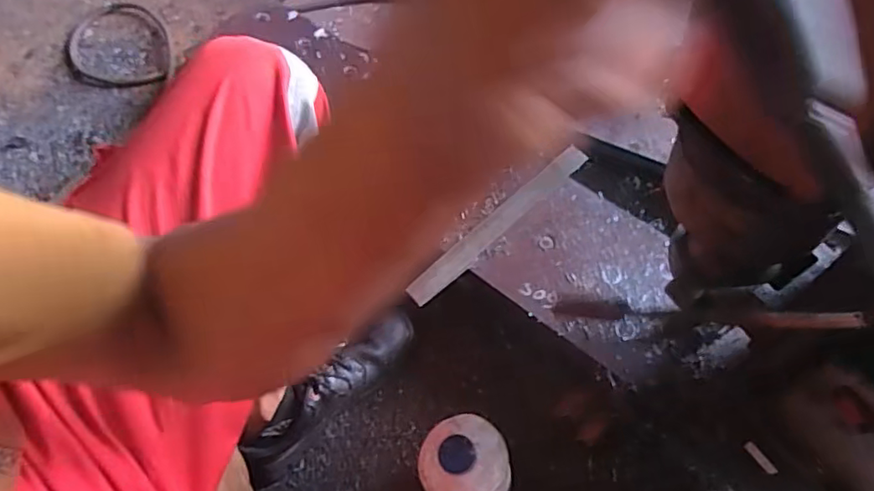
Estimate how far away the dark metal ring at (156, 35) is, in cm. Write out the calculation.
Opposite edges: (64, 47), (174, 47)
Actual span ≈ 22.3 cm
Span in pixels = 174 - 64 = 110 px
Focal length ≈ 570 px
Distance = focal length · actual span / span in pixels = 570 · 22.3 / 110 = 115.6 cm
